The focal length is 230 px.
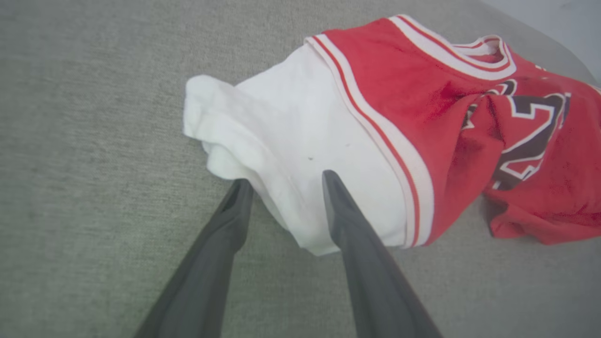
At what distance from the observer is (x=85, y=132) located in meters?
0.11

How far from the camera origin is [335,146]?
0.451 ft

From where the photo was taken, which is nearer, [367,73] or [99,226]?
[99,226]

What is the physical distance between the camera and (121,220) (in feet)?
0.35

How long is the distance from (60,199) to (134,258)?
0.147 ft

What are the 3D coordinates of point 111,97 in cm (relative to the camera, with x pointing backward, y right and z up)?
(-12.1, -10.1, 3.5)

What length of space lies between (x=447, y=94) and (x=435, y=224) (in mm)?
106

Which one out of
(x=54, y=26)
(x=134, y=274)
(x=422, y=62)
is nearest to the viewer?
(x=134, y=274)

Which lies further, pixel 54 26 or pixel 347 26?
pixel 347 26

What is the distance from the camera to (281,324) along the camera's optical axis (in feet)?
0.38

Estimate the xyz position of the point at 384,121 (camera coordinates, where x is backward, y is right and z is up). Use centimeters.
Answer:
(-14.6, 5.4, 2.6)

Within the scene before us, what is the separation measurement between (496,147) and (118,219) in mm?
211

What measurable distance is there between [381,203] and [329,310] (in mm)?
65

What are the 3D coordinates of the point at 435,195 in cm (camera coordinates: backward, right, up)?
(-12.3, 7.4, -1.8)

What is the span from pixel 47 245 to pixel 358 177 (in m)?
0.15

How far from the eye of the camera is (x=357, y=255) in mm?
69

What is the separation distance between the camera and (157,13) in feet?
0.47

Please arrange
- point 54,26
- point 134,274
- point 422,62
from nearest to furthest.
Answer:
point 134,274, point 54,26, point 422,62

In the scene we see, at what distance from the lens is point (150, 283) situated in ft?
0.34

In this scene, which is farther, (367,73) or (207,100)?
(367,73)

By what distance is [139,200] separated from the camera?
0.366 feet

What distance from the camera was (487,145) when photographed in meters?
0.14
